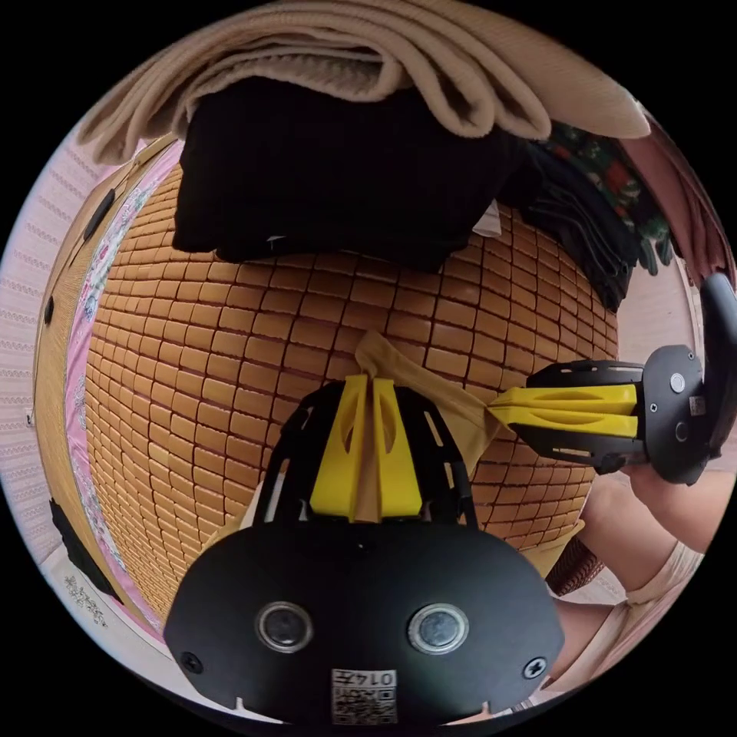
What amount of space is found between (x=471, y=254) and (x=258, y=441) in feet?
0.986

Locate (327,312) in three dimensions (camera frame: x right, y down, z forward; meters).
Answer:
(-0.043, -0.060, 0.199)

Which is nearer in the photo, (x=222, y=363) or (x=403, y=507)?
(x=403, y=507)

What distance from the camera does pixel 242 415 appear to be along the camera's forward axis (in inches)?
7.58

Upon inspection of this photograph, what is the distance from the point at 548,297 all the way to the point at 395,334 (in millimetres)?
210

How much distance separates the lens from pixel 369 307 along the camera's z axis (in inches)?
7.89

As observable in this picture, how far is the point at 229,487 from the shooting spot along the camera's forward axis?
0.620 feet

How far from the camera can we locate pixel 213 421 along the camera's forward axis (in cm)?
19.0

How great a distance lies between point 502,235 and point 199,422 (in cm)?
41.8

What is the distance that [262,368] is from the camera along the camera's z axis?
0.195 metres

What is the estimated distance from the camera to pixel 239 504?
18.9 centimetres

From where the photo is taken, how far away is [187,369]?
0.191 m

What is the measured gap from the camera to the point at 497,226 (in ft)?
0.584

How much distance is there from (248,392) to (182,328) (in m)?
0.123

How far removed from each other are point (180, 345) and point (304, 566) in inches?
10.62

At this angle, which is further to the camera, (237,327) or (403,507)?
(237,327)

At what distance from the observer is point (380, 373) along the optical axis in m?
0.197

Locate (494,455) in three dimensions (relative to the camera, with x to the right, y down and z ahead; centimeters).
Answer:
(12.9, 8.5, 20.0)

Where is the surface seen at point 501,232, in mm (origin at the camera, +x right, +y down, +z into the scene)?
(163, -180, 208)

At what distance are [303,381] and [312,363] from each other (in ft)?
0.062
